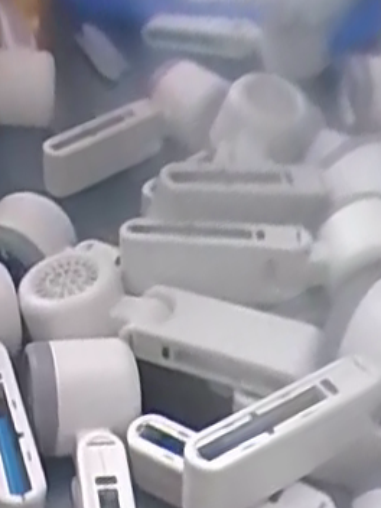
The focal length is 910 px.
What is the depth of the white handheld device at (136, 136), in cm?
67.5
